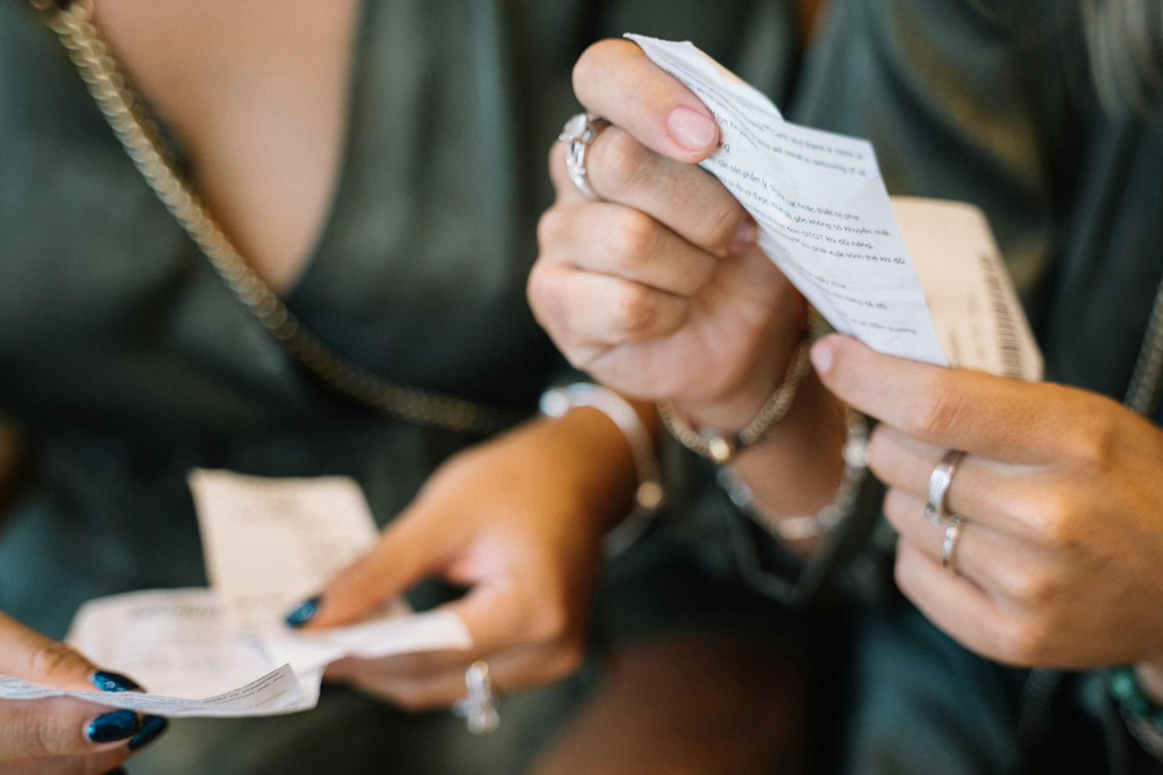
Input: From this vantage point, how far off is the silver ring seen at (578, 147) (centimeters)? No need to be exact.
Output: 33
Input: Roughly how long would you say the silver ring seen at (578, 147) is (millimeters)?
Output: 23
